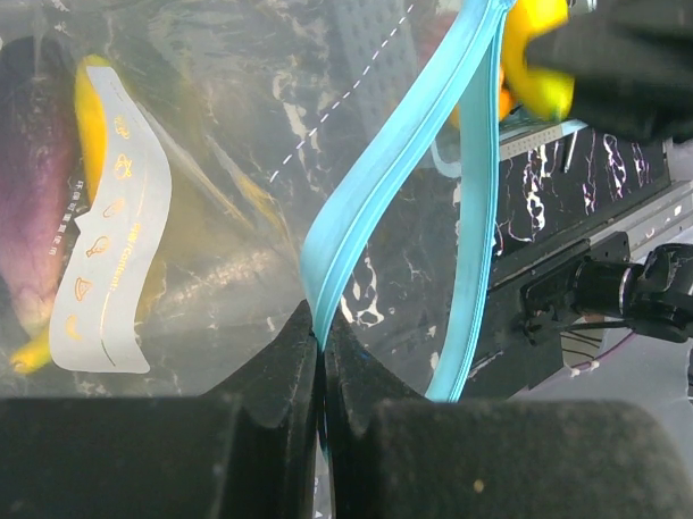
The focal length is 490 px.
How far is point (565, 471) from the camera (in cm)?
3.0
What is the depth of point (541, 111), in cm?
23.5
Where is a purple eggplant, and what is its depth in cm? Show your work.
Position in the image: (30, 132)
Endpoints: (30, 38), (30, 334)
Apparent size = 334 - 38 = 296 px
Actual size ≈ 17.3 cm
Depth = focal length · actual size / apparent size = 490 · 17.3 / 296 = 28.6 cm
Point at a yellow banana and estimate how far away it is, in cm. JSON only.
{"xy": [542, 89], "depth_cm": 22.7}
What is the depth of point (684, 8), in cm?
20.6
